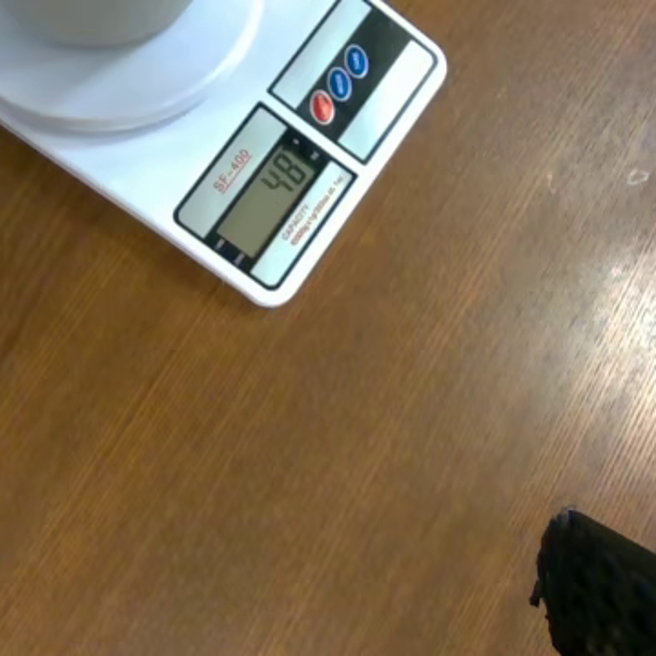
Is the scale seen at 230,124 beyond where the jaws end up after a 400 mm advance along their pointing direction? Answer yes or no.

No.

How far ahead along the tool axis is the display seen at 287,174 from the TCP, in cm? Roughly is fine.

The display seen at 287,174: 20 cm.

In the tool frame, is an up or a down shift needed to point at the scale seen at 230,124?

It's up.

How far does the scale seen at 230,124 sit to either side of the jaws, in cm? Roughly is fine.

2 cm left.

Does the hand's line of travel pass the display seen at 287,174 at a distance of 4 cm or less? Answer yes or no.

Yes.

